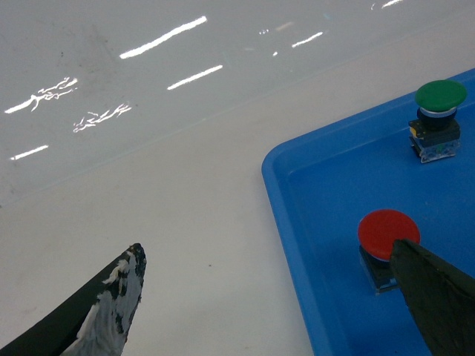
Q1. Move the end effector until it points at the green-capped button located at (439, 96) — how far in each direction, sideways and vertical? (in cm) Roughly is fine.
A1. 16 cm right; 1 cm up

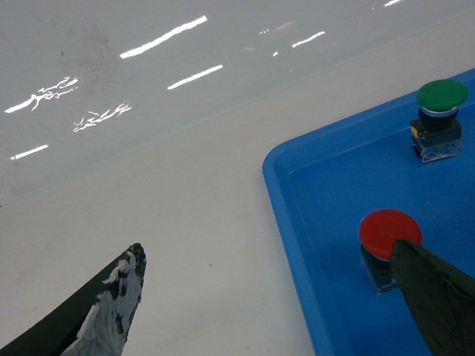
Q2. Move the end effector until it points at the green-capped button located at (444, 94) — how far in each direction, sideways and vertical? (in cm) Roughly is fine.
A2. 16 cm right; 1 cm up

